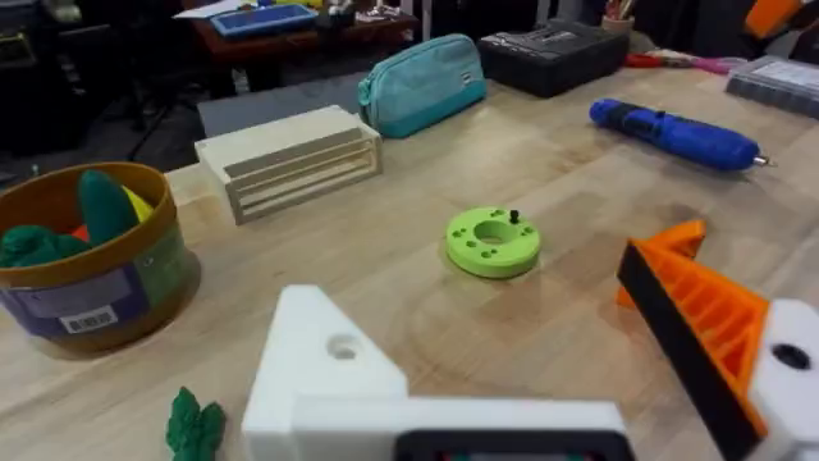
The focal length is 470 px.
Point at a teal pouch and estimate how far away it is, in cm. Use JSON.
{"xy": [419, 87], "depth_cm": 64.1}
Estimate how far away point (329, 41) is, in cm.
143.9
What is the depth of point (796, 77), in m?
0.698
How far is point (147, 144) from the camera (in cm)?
242.6
